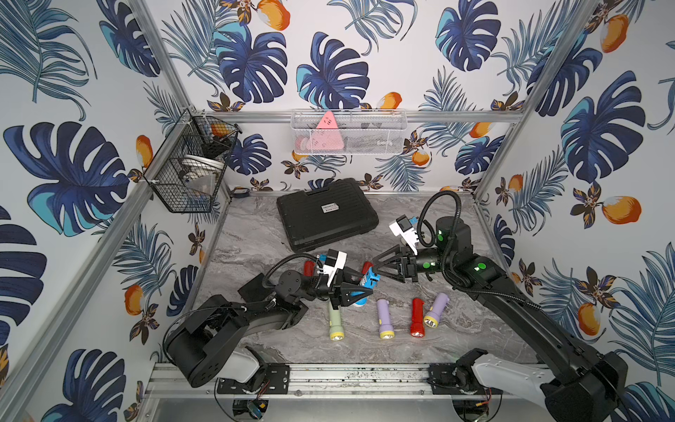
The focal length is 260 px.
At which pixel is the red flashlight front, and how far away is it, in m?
(418, 330), 0.829 m
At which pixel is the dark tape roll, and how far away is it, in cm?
(241, 192), 123.8 cm
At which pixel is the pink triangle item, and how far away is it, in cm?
(327, 136), 91.2 cm
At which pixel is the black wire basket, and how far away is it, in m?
(185, 176), 0.853 m
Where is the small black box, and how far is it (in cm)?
(249, 290), 91.3 cm
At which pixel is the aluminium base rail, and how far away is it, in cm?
(308, 381), 77.2 cm
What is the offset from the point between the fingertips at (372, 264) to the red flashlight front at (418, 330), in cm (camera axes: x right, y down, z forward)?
16.7, 23.4, 17.6
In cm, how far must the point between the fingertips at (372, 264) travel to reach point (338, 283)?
9.7
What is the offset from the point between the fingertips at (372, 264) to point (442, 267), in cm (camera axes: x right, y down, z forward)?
14.1, -0.8, -8.2
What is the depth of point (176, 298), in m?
0.897
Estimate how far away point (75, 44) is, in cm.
54.9
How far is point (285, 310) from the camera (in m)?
0.620
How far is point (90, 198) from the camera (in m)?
0.580
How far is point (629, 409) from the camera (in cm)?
59.5
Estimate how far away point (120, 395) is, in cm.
65.5
